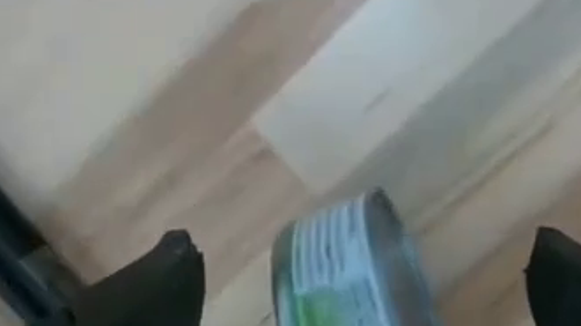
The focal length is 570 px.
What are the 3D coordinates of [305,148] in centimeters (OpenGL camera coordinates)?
(0.6, 0.6, -22.6)

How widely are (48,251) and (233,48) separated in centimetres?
12.0

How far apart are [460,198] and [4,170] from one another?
0.642 feet

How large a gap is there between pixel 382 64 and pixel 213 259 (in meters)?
0.105

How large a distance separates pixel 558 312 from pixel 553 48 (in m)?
0.141

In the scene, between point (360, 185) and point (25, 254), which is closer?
point (360, 185)

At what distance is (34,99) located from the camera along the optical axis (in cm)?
24.9

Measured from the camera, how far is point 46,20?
0.245 m

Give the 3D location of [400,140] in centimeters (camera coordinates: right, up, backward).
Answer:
(4.3, 0.9, -21.8)

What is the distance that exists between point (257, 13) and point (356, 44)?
4.1cm

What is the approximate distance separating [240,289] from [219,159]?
0.055m

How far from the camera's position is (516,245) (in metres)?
0.213

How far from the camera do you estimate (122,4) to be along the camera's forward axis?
0.237m

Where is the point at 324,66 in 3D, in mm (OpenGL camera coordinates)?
(14, 38, -222)

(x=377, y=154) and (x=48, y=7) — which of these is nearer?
(x=377, y=154)

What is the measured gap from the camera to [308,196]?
0.746ft

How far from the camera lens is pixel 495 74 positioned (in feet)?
0.686

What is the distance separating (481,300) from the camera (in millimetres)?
217

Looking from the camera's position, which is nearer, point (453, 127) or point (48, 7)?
point (453, 127)

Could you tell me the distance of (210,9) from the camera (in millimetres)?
230

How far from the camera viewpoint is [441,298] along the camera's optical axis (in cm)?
22.0
